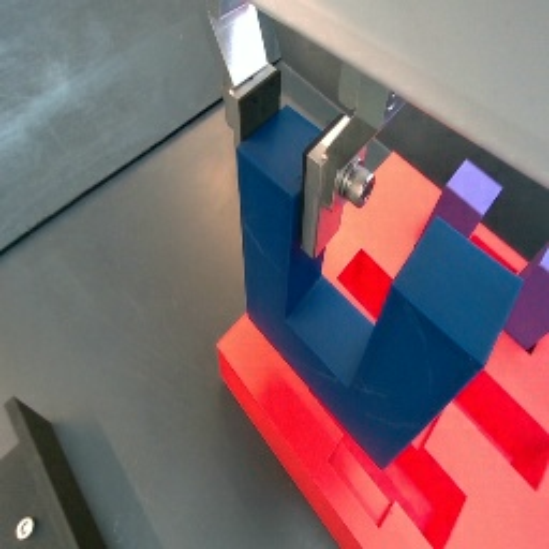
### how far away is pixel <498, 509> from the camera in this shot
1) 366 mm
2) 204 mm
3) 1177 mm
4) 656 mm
2)

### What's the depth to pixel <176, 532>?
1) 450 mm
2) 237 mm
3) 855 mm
2)

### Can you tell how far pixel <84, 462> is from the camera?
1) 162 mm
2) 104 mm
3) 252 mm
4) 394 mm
3)

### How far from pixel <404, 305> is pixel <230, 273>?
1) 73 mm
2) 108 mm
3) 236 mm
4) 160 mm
3)

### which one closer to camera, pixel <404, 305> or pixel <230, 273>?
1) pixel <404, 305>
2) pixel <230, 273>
1)

